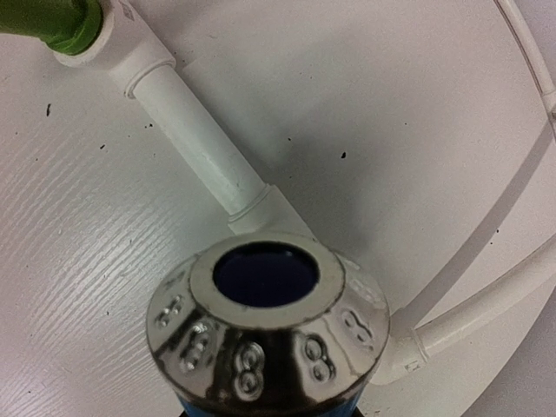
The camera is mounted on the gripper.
Operator: How long would a straight line from the surface at (250, 94) to the surface at (391, 254) be? I need it in inches.
Robot: About 5.9 in
Operator: Pick the nearer of the surface at (250, 94) and the surface at (391, 254).
Robot: The surface at (250, 94)
Operator: Determine the additional camera distance of the surface at (142, 403) over the surface at (15, 129). I need it in inches.
Robot: About 1.4 in
Operator: Depth estimate for the surface at (419, 166), please. I need it in inches.
Robot: About 8.1 in
Operator: How far away from the viewer does the surface at (455, 127) sit? I need it in inches.
Robot: About 8.4 in
Operator: Give the depth of the surface at (244, 145) relative to the camera. I need it in inches.
Robot: About 6.9 in
Operator: What is the true 3D distance from the surface at (244, 145) to the surface at (419, 166)? I need it in inches.
Robot: About 5.2 in
